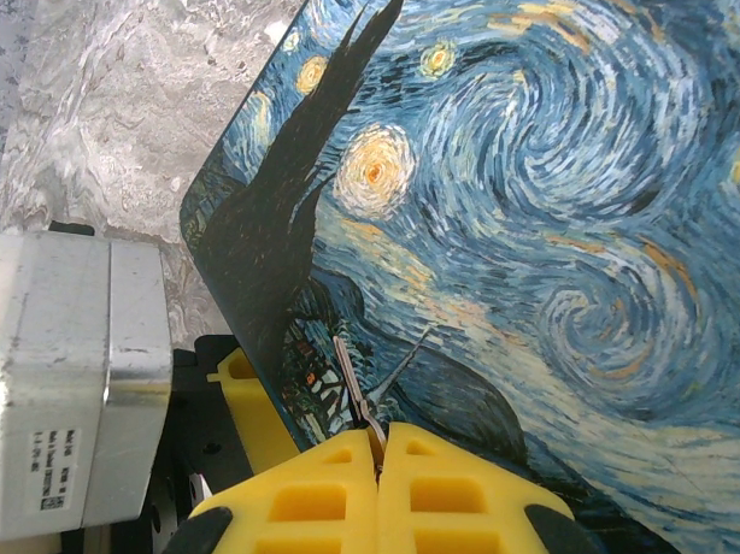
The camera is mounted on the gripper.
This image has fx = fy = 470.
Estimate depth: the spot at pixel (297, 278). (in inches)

4.8

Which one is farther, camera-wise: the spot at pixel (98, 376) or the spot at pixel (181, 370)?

spot at pixel (181, 370)

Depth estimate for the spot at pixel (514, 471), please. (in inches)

3.3

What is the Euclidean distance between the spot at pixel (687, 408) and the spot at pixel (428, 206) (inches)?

2.3

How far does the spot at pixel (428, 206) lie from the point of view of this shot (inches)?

4.0

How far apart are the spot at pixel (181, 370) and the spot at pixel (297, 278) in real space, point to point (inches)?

2.1

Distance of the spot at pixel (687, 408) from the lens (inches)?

2.7

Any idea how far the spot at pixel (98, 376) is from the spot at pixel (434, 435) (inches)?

2.2

